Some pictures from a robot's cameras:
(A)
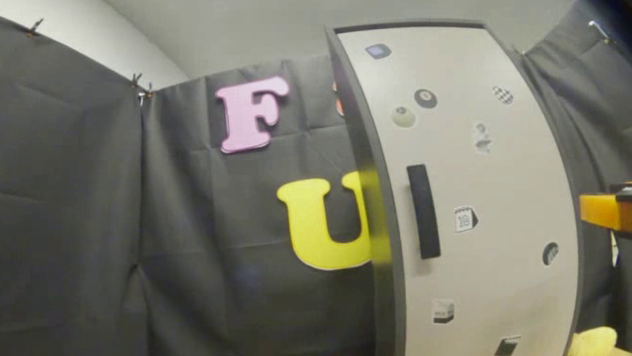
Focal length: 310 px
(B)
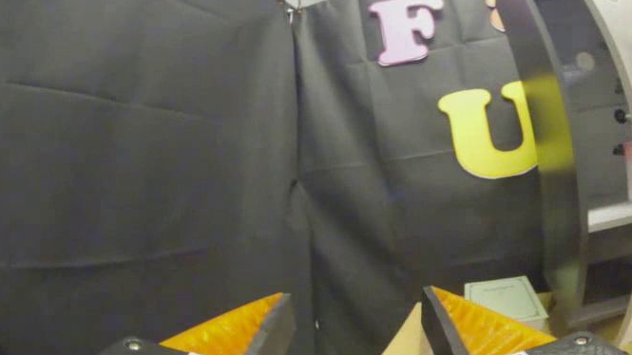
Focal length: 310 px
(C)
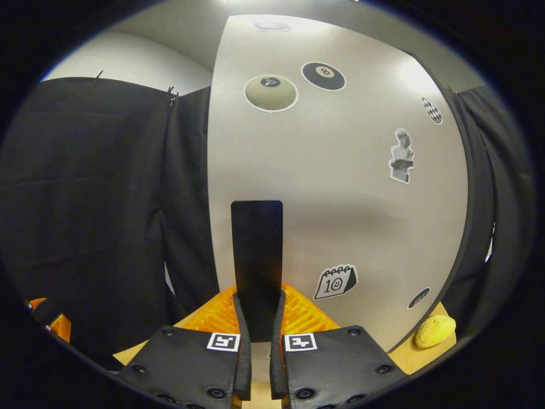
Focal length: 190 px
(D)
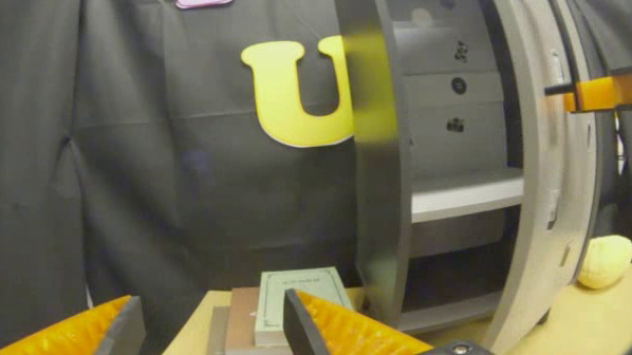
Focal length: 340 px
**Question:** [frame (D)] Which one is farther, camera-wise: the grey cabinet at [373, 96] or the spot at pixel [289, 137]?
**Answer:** The spot at pixel [289, 137]

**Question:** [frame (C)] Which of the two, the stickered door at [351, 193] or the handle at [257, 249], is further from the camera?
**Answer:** The stickered door

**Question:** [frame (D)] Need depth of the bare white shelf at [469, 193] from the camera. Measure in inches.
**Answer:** About 22.0 inches

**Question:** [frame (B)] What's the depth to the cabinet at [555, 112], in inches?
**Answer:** About 17.1 inches

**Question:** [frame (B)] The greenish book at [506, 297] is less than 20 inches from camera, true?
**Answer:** No

